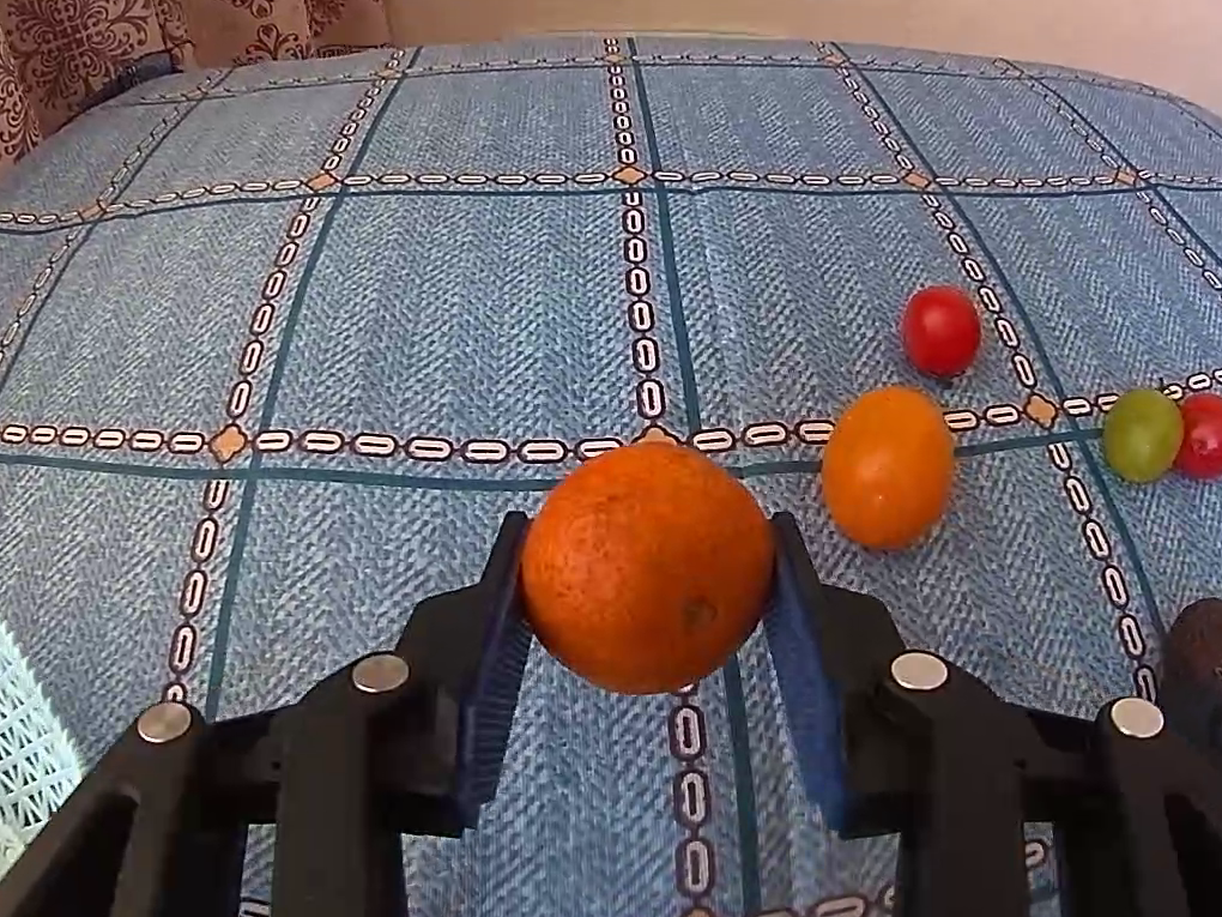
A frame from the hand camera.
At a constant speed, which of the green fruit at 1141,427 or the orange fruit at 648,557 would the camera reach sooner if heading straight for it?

The orange fruit

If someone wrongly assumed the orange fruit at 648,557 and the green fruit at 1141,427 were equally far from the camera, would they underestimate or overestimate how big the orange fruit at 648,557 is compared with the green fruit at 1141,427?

Overestimate

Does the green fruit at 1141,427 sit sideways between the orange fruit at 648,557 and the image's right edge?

Yes

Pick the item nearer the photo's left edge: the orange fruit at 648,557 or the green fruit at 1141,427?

The orange fruit

